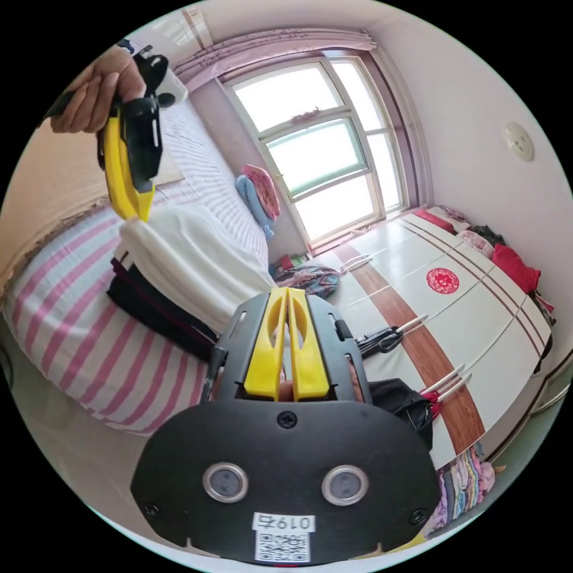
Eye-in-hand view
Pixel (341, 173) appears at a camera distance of 258 centimeters.
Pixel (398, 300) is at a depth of 167 centimeters.
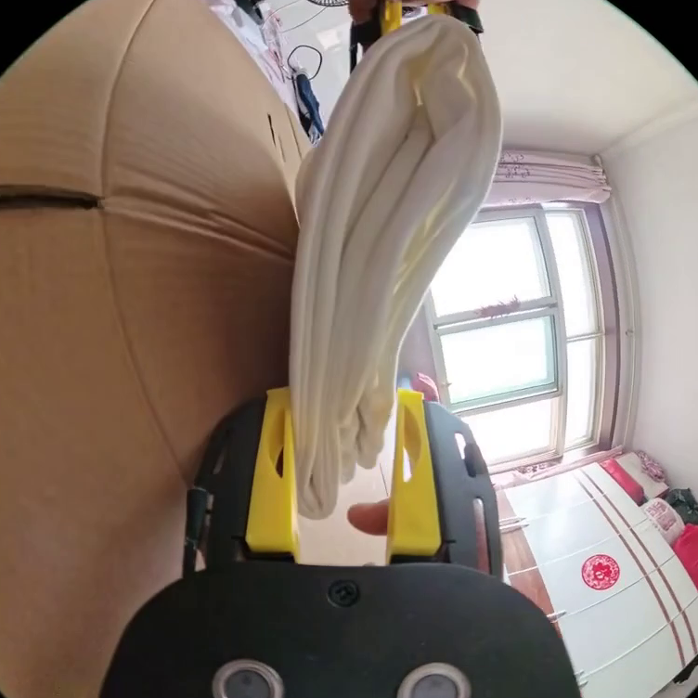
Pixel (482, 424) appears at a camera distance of 327 centimeters.
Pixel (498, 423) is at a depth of 323 centimeters.
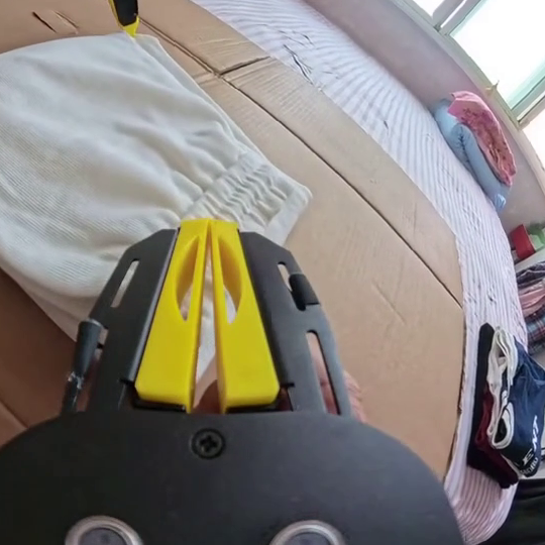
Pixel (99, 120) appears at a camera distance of 24 centimeters.
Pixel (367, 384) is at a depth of 40 centimeters.
